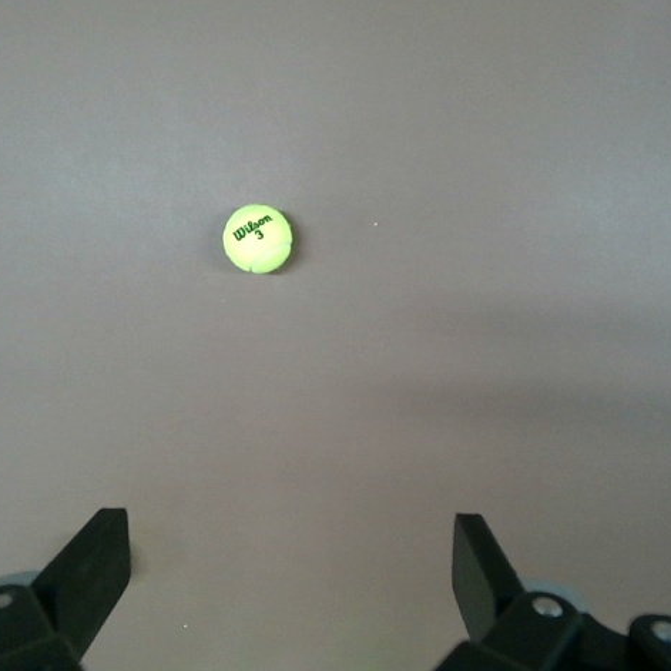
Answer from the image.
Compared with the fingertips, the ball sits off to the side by 5.8cm to the left.
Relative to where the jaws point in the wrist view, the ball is 12.8cm up.
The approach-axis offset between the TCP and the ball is 38.5cm.
